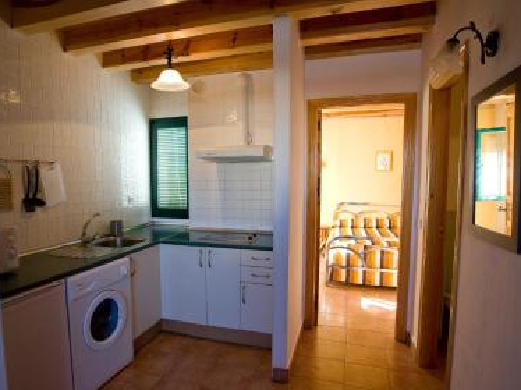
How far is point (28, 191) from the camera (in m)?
2.447
